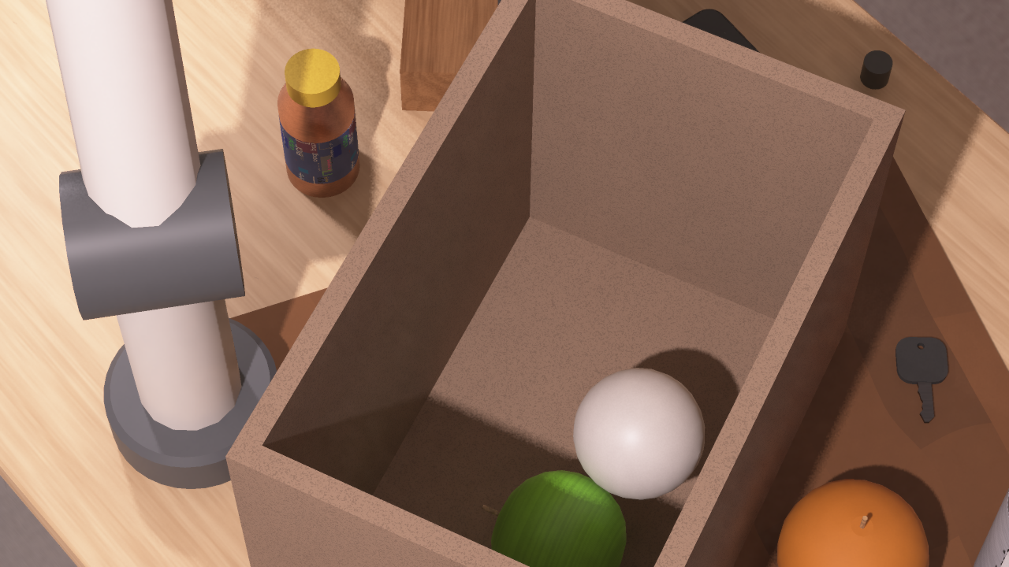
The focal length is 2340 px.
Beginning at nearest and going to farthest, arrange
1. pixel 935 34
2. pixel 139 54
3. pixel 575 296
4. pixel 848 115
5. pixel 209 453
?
pixel 139 54, pixel 848 115, pixel 209 453, pixel 575 296, pixel 935 34

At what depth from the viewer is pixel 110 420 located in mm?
1235

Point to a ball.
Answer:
(638, 433)

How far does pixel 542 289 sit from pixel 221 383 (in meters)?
0.20

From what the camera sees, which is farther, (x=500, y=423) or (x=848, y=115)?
(x=500, y=423)

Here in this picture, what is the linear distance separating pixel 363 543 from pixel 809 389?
308 mm

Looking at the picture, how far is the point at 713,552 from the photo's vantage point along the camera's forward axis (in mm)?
1094

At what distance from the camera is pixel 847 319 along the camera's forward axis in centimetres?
128.8

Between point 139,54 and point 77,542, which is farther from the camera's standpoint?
point 77,542

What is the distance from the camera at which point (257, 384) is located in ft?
4.08

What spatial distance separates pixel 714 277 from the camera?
1294mm

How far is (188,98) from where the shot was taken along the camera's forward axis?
1.06 m

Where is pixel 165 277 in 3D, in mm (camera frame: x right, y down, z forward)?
(-156, -3, 1080)

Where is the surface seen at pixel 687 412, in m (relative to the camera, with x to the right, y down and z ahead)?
(0.091, 0.064, 1.168)

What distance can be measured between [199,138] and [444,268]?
235 mm

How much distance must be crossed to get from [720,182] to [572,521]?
19.4 cm

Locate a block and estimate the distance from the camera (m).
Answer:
(437, 46), 1.349 m

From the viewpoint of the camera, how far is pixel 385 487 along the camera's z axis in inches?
49.17

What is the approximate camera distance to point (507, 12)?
113.6 centimetres
